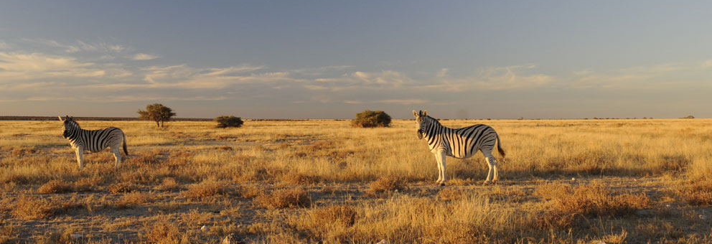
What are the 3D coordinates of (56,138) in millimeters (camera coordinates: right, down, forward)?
(-24254, 1372, 33224)

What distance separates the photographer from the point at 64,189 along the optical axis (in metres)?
10.3

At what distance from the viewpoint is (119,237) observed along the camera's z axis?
6264 millimetres

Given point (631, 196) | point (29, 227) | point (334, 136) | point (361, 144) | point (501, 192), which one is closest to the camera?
point (29, 227)

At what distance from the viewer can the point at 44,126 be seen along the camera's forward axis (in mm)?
60021

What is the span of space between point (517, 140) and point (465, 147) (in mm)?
14910

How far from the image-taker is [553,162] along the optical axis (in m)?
14.3

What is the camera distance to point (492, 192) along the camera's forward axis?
9.96 meters

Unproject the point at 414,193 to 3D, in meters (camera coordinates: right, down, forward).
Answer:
(1.38, 1.72, 10.30)

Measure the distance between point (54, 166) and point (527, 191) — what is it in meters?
14.4

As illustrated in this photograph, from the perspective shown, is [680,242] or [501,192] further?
[501,192]

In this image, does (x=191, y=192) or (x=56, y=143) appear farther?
(x=56, y=143)

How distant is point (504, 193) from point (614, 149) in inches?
409

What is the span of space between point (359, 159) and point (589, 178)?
719 cm

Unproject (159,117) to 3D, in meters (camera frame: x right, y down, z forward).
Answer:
(-31.76, -0.72, 67.46)

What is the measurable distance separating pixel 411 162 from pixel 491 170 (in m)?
2.66

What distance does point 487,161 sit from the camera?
474 inches

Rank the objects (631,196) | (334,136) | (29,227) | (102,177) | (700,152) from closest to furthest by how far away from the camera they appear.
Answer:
(29,227)
(631,196)
(102,177)
(700,152)
(334,136)

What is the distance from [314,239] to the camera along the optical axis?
6.15 meters

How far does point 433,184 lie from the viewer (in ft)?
37.7

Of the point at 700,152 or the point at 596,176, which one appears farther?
the point at 700,152

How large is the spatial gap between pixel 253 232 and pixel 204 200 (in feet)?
9.89

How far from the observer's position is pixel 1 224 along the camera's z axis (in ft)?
22.8
